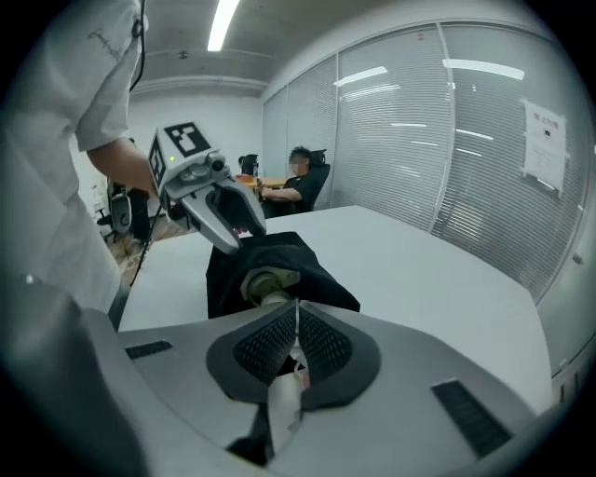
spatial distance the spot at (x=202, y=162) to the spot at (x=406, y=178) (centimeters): 124.4
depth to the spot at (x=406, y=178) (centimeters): 88.7
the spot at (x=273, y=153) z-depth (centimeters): 250.1
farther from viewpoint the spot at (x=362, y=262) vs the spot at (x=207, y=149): spot at (x=362, y=262)
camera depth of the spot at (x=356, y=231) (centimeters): 48.6
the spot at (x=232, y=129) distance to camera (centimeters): 240.5
